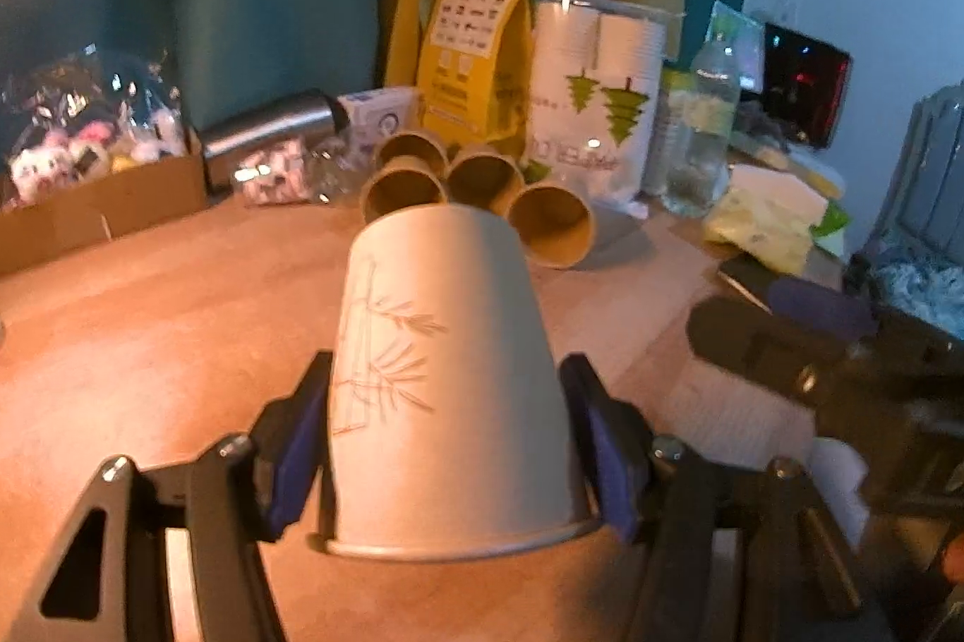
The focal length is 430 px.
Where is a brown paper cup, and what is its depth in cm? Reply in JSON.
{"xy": [406, 181], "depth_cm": 36.0}
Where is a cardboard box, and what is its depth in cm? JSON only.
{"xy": [100, 210], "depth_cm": 30.3}
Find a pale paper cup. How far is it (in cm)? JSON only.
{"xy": [453, 458], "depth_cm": 7.1}
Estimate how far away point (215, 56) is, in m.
0.376
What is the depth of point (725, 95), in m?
0.370
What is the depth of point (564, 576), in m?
0.148
